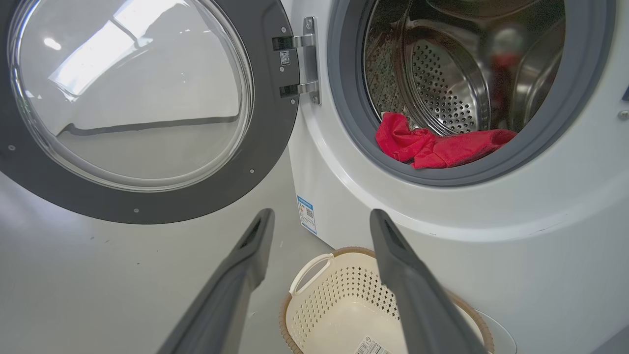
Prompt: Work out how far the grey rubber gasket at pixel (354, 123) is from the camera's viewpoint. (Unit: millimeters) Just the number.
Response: 427

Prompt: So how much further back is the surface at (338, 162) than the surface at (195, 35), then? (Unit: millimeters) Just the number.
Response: 171

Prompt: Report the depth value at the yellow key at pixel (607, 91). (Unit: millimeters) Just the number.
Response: yellow key not found

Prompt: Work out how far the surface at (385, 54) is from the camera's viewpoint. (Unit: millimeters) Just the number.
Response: 580

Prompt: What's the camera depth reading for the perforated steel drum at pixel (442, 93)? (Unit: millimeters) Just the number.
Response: 604

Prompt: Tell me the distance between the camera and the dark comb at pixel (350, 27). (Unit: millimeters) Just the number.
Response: can't see any dark comb

